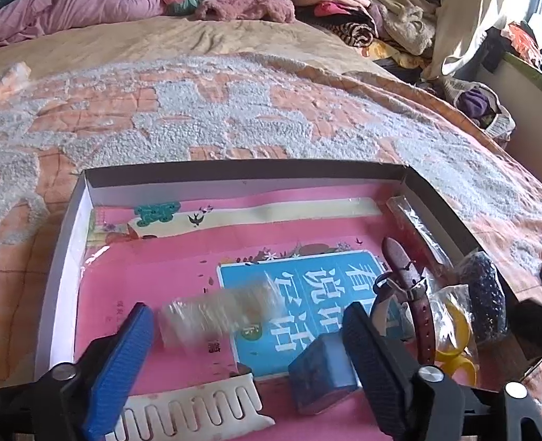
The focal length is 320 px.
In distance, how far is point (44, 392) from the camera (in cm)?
5.5

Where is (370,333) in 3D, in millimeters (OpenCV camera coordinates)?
(32, 35, 95)

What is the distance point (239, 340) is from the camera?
174 millimetres

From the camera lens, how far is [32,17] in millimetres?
784

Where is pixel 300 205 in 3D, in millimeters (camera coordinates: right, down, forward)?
(26, -13, 279)

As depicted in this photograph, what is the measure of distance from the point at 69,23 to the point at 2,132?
0.952m

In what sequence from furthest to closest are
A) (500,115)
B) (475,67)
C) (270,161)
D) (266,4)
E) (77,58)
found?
(475,67)
(500,115)
(266,4)
(77,58)
(270,161)

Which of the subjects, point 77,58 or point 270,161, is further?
point 77,58

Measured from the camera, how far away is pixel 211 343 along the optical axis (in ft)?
0.561

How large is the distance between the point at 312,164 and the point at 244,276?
12.1 centimetres

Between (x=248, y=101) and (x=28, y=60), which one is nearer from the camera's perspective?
(x=248, y=101)

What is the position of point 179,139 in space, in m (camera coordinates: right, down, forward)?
(-0.098, -0.089, 0.334)

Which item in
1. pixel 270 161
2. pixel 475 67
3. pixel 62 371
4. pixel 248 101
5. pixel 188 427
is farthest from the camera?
pixel 475 67

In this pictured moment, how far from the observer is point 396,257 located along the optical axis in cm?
14.6

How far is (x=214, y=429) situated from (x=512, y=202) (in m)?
0.472

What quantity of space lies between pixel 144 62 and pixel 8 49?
732mm

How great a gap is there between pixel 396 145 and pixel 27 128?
49.5 centimetres

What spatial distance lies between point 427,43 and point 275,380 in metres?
1.728

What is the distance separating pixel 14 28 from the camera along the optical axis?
2.506 ft

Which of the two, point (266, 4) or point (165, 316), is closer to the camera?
point (165, 316)

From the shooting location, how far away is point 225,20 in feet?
3.477

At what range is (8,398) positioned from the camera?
0.053 meters

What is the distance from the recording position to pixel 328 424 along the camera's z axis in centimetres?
14.6
